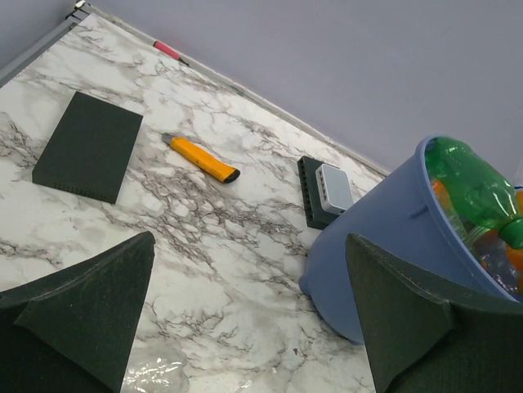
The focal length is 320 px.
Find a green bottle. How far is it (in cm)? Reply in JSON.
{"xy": [482, 194], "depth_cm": 33.9}
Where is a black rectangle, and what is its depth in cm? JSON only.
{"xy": [84, 159], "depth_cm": 42.6}
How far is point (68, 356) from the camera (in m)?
0.084
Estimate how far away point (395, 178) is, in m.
0.391
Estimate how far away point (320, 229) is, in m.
0.620
